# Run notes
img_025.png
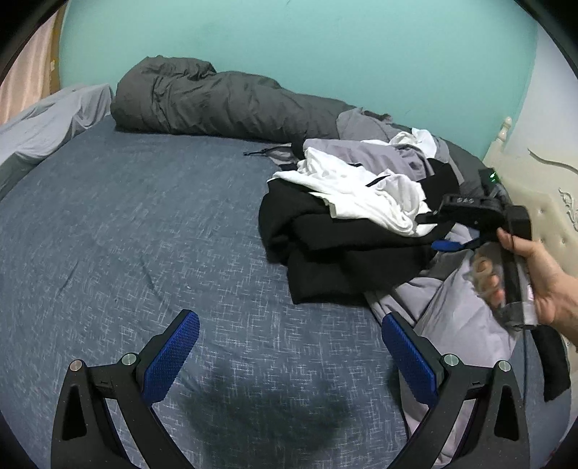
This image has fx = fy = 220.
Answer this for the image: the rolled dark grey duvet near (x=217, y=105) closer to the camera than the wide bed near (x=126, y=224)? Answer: No
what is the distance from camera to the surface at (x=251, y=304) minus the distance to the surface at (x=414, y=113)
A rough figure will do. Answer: Approximately -0.54 metres
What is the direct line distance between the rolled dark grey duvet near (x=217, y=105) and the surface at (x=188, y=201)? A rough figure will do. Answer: Approximately 0.33 metres
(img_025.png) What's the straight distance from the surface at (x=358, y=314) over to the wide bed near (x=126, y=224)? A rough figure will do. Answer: Approximately 0.40 metres
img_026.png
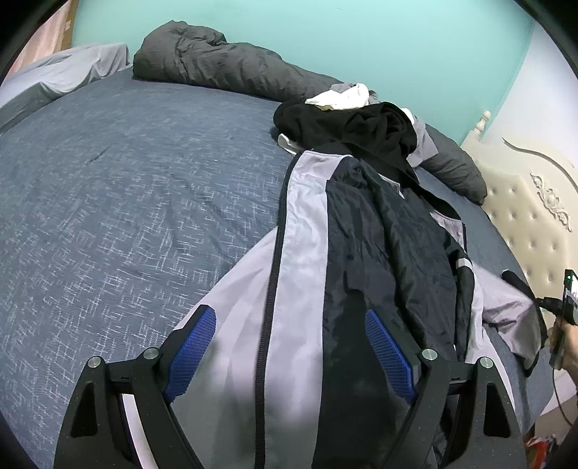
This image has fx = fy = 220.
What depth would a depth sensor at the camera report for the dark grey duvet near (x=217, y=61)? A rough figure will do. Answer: Approximately 0.50 metres
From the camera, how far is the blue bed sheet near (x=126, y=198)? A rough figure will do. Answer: Approximately 0.20 metres
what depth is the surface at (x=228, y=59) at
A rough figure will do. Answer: Approximately 0.51 metres
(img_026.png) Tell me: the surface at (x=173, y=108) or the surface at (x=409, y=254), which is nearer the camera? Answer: The surface at (x=409, y=254)
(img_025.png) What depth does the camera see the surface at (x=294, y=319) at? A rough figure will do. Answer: Approximately 0.27 metres
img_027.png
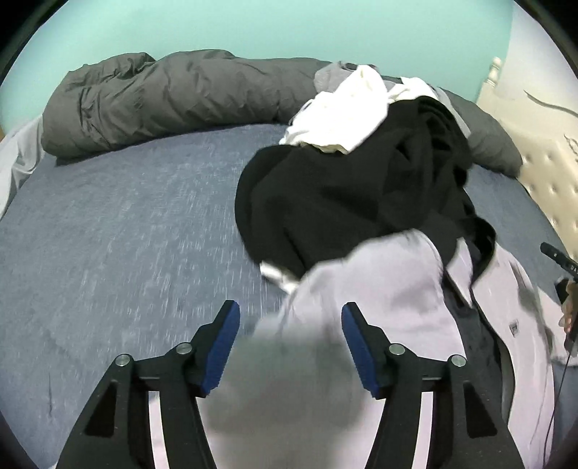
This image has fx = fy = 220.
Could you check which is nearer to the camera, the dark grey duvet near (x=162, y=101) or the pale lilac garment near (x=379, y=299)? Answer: The pale lilac garment
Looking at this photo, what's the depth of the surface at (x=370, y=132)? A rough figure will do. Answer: Approximately 0.24 metres
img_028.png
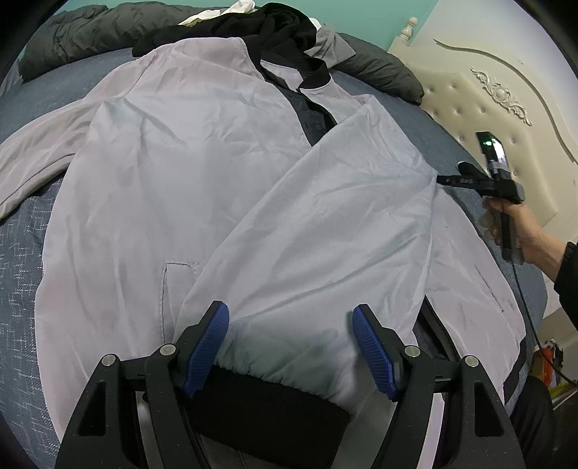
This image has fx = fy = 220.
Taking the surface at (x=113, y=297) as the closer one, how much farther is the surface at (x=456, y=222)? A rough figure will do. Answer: Approximately 0.19 metres
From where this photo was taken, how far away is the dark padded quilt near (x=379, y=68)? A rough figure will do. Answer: Approximately 0.67 metres
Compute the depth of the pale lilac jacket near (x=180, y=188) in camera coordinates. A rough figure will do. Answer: Approximately 0.12 metres
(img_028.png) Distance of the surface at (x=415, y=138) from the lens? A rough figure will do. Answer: Approximately 0.51 metres
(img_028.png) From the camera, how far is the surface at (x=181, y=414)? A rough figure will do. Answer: Approximately 0.04 metres
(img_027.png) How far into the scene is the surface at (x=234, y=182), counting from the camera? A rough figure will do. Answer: Approximately 0.33 metres
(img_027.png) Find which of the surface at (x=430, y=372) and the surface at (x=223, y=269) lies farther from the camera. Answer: The surface at (x=223, y=269)
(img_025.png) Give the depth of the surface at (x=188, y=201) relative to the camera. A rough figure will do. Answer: Approximately 0.37 metres
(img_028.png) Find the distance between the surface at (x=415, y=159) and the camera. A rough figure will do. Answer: Approximately 0.31 metres
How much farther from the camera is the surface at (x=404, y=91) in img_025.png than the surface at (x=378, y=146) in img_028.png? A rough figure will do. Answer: 0.47 metres
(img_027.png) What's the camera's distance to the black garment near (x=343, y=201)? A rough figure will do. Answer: Approximately 0.24 metres
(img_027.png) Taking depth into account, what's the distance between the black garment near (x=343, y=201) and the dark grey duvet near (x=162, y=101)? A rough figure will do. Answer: Approximately 0.44 metres
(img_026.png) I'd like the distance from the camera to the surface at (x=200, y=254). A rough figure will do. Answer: Approximately 0.20 metres
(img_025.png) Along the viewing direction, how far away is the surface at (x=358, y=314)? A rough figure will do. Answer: Approximately 0.30 metres
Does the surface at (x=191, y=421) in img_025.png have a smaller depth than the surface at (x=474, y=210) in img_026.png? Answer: Yes
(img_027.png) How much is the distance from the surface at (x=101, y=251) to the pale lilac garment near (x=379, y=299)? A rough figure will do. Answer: Approximately 0.35 metres
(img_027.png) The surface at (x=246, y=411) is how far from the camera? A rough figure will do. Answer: Approximately 0.14 metres
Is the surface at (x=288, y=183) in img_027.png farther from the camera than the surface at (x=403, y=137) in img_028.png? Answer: No
